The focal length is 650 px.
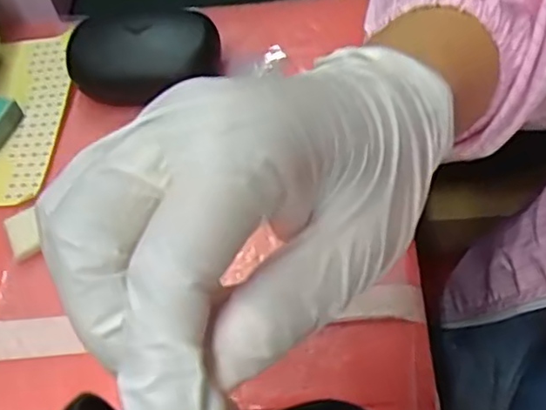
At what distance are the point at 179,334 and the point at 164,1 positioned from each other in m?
0.37

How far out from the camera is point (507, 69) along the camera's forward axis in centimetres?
25.5

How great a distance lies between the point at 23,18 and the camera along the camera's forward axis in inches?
16.40

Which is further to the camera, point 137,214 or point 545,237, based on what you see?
point 545,237

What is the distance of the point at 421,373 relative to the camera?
28.0 centimetres

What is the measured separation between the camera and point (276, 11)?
0.41 m

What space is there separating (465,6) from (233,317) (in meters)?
0.16

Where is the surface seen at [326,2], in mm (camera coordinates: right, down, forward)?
(35, -132, 421)

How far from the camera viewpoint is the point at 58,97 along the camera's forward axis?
14.82 inches

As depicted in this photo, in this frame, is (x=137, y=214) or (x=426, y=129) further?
(x=426, y=129)

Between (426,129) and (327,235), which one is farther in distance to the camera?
(426,129)

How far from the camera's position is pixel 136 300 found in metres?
0.14

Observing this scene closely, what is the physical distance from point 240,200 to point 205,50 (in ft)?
0.81

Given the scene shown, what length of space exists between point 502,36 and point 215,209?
16.4cm

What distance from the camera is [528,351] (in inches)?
15.47

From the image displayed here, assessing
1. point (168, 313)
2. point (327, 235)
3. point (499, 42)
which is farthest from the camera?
point (499, 42)

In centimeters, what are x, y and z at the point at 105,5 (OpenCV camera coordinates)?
(-11.8, -14.0, 46.0)

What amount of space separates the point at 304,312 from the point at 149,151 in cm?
5.3

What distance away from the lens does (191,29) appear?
1.206 ft

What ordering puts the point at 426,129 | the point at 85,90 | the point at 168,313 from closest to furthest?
the point at 168,313, the point at 426,129, the point at 85,90

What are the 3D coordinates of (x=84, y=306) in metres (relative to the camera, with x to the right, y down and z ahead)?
(-0.042, 0.023, 0.144)

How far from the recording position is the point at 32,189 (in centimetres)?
34.9

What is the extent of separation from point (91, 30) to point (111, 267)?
25.7 cm
